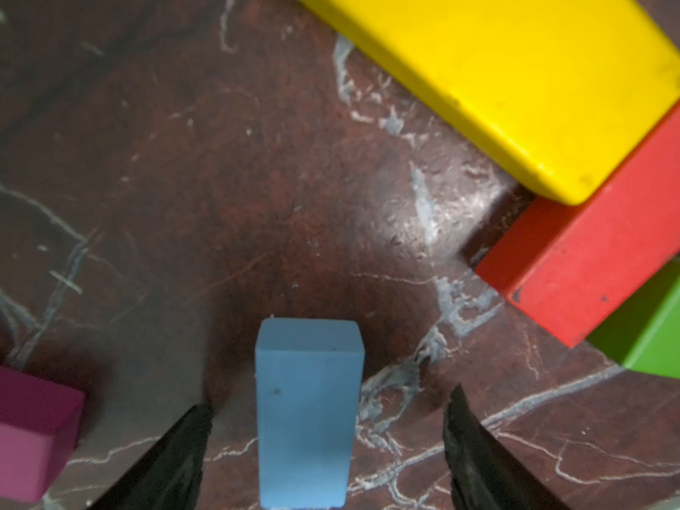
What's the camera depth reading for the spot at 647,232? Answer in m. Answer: 0.070 meters.
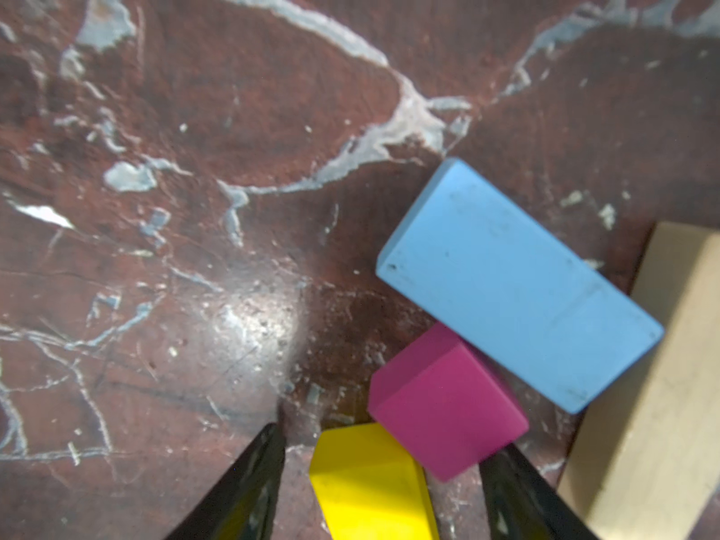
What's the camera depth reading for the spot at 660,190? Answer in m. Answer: 0.069 meters.
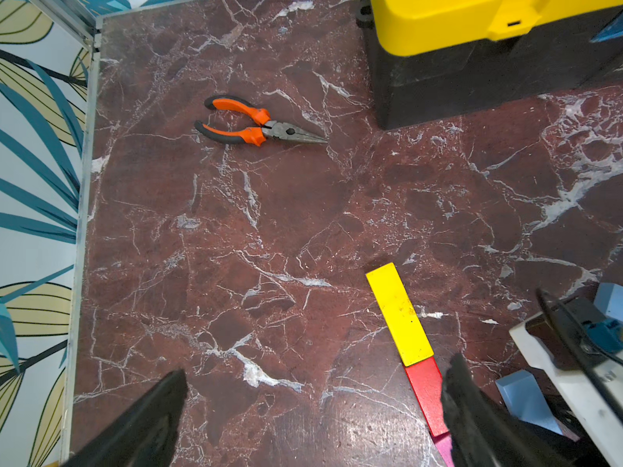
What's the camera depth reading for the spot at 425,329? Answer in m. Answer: 0.267 meters.
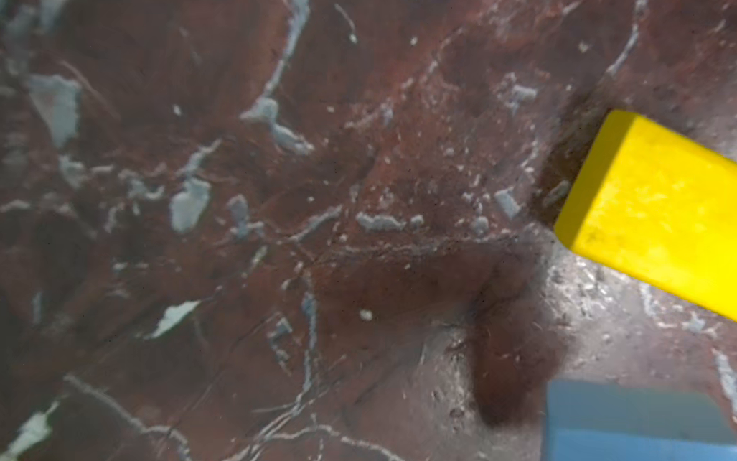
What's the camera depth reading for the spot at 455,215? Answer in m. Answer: 0.116 meters.
